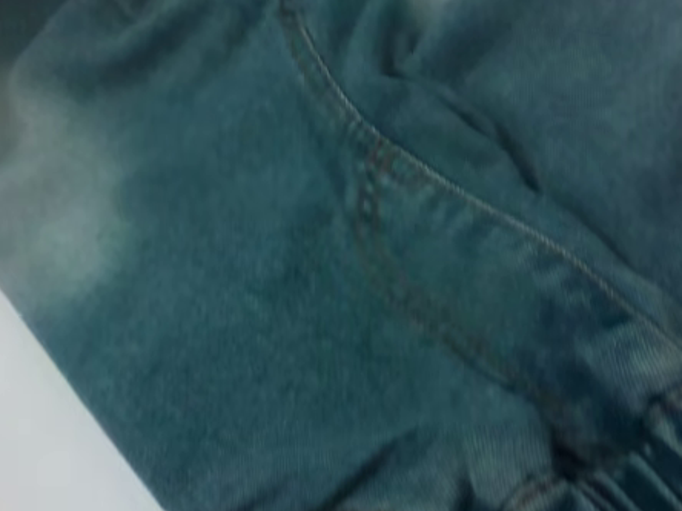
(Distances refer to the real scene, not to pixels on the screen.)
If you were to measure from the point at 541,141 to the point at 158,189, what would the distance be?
14.9cm

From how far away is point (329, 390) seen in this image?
0.30m

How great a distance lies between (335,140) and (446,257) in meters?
0.07

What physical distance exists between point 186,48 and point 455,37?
0.390ft

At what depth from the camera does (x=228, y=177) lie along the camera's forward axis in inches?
13.97

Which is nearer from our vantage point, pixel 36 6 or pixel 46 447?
pixel 46 447

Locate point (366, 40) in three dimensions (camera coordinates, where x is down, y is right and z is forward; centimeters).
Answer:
(-8.2, 1.0, 36.0)

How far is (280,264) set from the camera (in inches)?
12.92

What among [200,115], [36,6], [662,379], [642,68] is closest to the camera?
[662,379]

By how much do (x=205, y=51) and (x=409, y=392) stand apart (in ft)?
0.59

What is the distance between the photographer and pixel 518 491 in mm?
260

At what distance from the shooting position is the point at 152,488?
30.1cm

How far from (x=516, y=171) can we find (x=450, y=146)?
27 mm

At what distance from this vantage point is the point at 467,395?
0.920ft

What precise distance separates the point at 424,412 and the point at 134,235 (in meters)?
0.14

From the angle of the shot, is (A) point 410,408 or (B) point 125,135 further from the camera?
(B) point 125,135

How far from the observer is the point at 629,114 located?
0.978ft

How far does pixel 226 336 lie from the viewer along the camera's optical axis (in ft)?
1.05

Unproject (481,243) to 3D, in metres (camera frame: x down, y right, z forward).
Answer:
(-0.004, 0.045, 0.299)

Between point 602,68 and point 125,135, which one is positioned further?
point 125,135

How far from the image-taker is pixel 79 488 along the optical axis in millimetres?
318

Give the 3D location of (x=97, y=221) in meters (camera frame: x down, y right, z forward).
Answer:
(-0.013, -0.097, 0.369)

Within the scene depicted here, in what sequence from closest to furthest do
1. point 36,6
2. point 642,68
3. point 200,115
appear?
point 642,68, point 200,115, point 36,6
